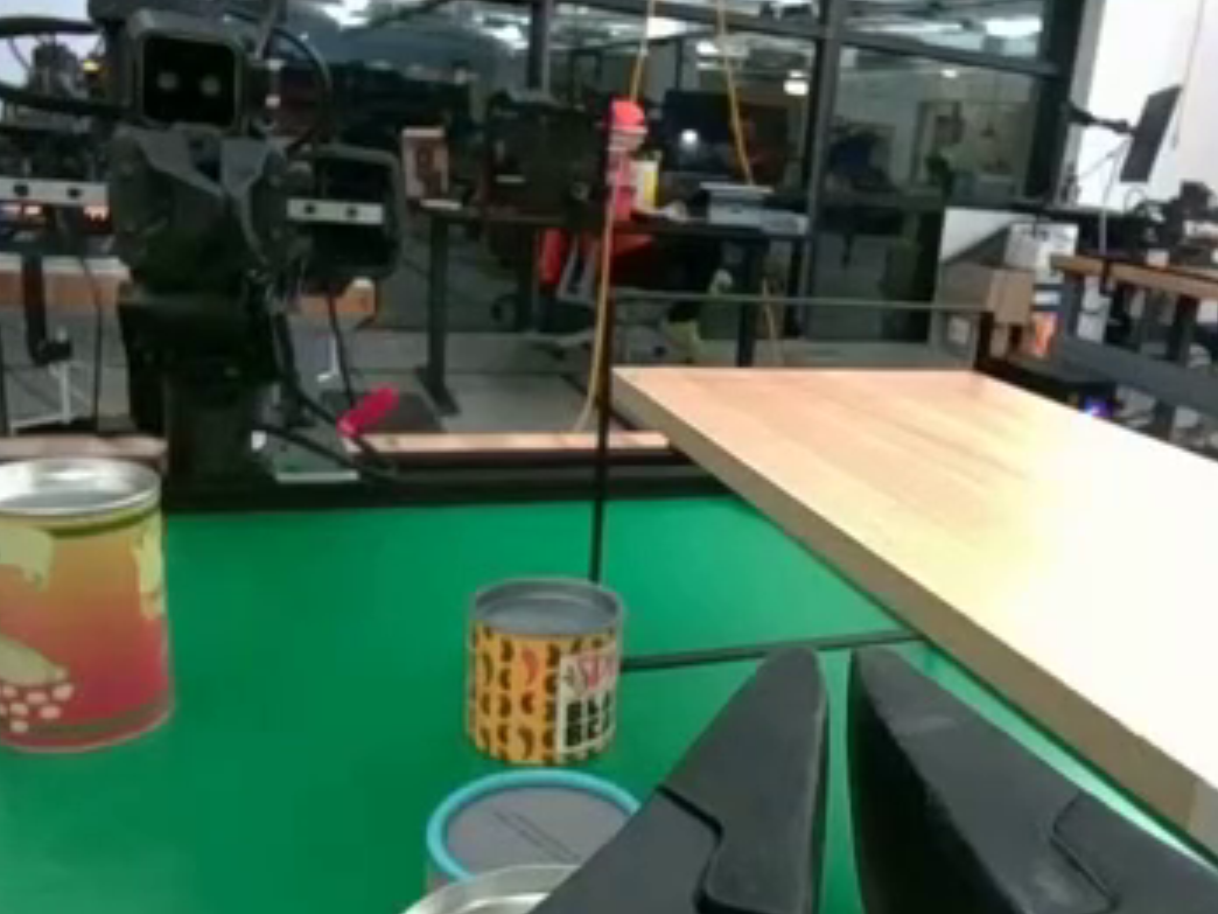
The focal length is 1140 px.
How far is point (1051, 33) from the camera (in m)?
4.915
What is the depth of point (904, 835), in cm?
8.1
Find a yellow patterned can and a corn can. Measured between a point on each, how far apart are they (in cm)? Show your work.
Yellow patterned can: at (540, 621), depth ≈ 46.9 cm
Corn can: at (61, 516), depth ≈ 41.0 cm
Gap across the image ≈ 17.0 cm
Depth gap = 46.9 - 41.0 = 5.9 cm
Total distance = √(gap across the image² + depth gap²) = √(17.0² + 5.9²) = 18.0 cm
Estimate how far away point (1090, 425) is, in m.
0.503
